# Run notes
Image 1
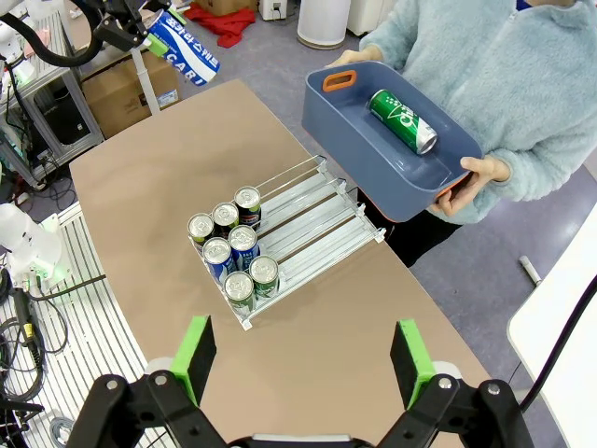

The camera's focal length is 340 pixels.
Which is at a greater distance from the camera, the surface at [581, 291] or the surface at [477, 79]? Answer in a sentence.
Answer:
The surface at [581, 291] is deeper.
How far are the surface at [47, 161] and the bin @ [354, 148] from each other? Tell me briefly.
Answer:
About 76.9 in.
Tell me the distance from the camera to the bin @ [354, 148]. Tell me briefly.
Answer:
About 19.8 in from the camera.
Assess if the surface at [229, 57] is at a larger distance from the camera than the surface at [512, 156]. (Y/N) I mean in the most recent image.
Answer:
Y.
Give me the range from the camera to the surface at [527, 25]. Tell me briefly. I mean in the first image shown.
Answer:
Close to 15.3 in.
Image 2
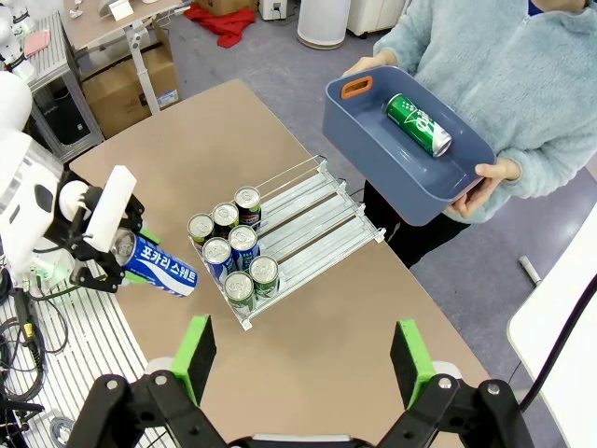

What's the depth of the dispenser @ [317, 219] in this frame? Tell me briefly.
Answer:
Approximately 30.9 in.
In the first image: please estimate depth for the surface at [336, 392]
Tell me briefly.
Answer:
24.5 in, roughly.
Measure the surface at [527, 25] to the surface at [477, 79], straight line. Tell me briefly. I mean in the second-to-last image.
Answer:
~6.0 in
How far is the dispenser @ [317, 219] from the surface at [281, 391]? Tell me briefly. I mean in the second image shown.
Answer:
About 15.4 in.
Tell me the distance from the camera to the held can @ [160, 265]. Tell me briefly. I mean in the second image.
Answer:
Roughly 16.6 in.
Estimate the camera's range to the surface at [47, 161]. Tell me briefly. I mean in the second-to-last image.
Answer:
Estimated at 62.7 in.
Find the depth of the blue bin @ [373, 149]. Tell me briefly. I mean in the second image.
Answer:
Close to 20.7 in.
